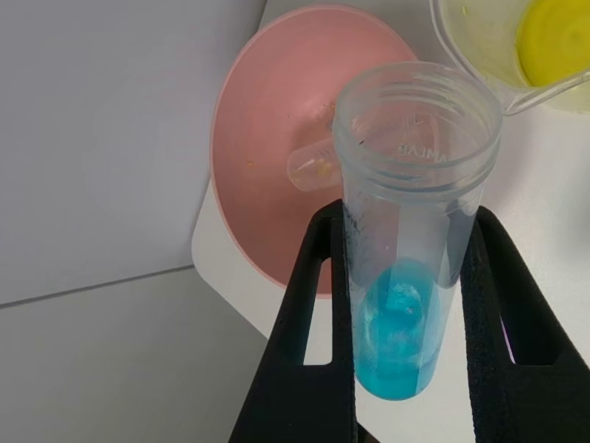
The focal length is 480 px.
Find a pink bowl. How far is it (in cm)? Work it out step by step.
Location: (324, 42)
Edge pixels: (230, 234), (353, 8)
Apparent span = √((353 - 230)² + (234 - 8)²) = 257 px
True span ≈ 14.2 cm
Distance from the camera = focal length × true span / apparent span = 480 × 14.2 / 257 = 26.5 cm
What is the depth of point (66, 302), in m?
0.35
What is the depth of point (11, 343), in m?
0.33
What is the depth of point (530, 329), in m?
0.09
